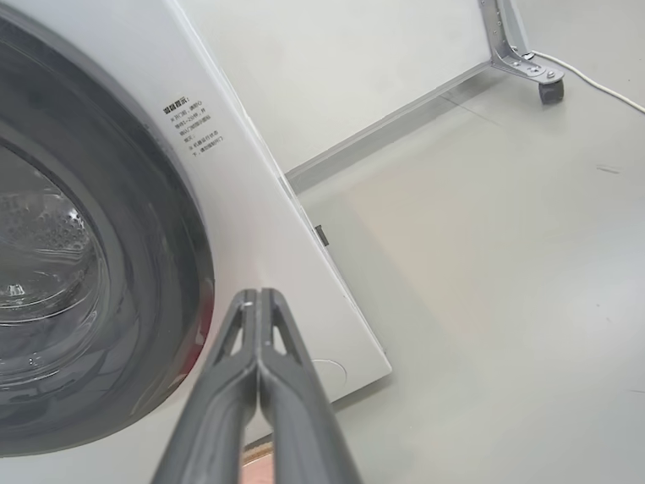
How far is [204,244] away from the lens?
0.390 meters

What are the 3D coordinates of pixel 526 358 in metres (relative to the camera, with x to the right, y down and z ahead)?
(0.266, 0.153, 0.563)

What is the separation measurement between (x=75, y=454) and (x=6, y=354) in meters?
0.184

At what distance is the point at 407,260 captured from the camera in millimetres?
803

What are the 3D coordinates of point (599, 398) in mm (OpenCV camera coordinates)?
(316, 179, 489)

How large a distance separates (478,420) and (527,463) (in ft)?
0.238

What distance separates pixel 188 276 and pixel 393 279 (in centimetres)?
46.2

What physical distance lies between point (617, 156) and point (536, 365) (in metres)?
0.431

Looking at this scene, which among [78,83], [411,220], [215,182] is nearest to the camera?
[78,83]

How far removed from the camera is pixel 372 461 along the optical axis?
535 millimetres

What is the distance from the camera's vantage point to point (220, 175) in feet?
1.286

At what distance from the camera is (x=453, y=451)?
50.6 centimetres

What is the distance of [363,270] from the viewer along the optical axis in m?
0.834

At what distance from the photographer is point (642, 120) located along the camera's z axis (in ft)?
2.661

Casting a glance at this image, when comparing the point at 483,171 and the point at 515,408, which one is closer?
the point at 515,408

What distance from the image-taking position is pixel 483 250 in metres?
0.743

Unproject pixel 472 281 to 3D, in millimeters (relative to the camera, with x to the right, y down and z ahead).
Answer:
(239, 65, 700)

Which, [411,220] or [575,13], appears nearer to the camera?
[411,220]

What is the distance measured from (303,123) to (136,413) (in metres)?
0.741

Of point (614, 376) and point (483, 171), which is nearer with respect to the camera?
point (614, 376)

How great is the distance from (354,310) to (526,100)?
0.765 metres

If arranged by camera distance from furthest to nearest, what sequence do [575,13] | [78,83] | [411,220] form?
[575,13]
[411,220]
[78,83]

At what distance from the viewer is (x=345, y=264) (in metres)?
0.872
